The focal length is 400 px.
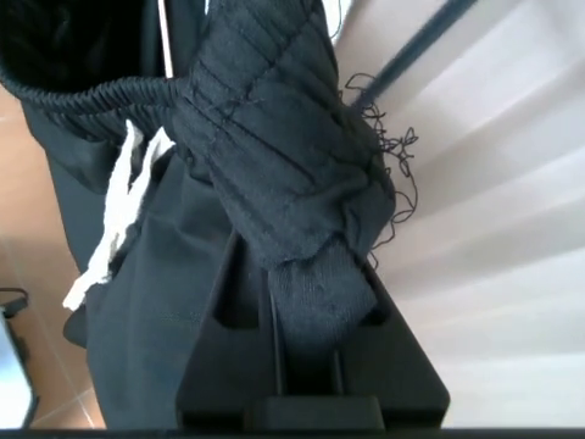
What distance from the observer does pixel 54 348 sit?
0.952m

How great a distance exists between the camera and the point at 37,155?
3.558 feet

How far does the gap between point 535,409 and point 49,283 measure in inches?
48.19

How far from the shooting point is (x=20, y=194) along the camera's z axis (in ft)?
3.383

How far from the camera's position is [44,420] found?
2.939 feet

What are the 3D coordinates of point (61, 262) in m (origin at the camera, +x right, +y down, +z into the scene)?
(-0.634, 0.120, 1.026)

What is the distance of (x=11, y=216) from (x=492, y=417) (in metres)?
1.386

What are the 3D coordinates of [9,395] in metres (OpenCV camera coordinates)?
(-0.534, 0.333, 0.690)

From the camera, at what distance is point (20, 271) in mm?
972

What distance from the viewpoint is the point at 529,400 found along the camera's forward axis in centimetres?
94.2

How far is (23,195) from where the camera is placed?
1035 millimetres

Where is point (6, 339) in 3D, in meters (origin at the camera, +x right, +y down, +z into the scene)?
(-0.560, 0.236, 0.718)

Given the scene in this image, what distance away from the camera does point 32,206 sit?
3.398 ft

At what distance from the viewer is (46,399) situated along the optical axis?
2.986 ft
